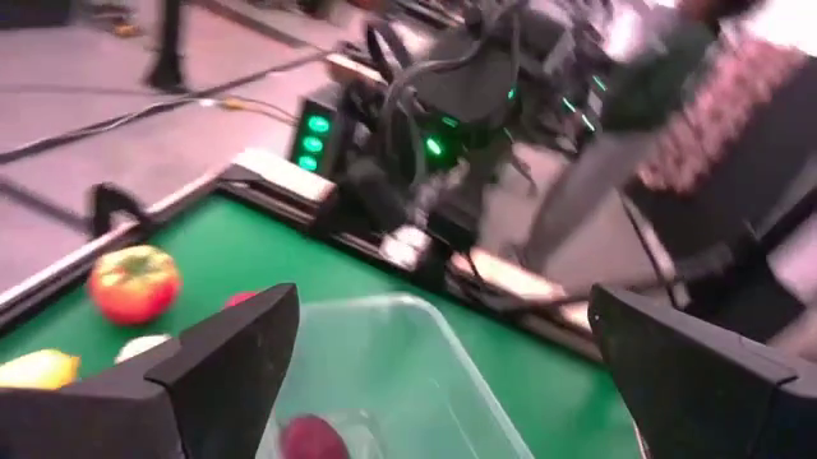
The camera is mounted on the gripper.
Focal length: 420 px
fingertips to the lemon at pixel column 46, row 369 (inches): 15
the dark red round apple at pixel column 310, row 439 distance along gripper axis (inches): 7
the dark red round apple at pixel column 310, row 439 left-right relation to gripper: left
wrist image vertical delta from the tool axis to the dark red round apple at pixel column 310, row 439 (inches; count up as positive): -9
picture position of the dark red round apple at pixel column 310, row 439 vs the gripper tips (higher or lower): lower
